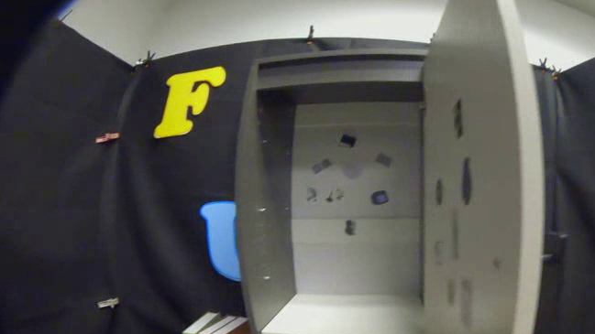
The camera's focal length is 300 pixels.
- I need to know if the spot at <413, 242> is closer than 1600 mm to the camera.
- Yes.
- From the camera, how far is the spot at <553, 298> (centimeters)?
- Estimated at 79.1 cm.
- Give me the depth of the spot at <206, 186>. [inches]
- Maybe 37.8 in.
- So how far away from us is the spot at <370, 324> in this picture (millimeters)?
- Looks like 495 mm.
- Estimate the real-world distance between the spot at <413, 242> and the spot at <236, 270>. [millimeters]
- The distance is about 547 mm.
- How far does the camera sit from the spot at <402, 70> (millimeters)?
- I'd say 536 mm.
